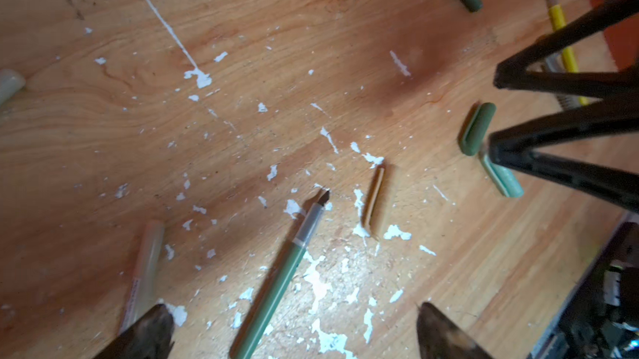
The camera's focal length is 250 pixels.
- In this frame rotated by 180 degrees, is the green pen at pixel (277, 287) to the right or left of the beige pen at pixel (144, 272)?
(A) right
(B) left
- (B)
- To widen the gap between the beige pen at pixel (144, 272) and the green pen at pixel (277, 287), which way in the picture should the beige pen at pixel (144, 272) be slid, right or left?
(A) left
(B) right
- (A)
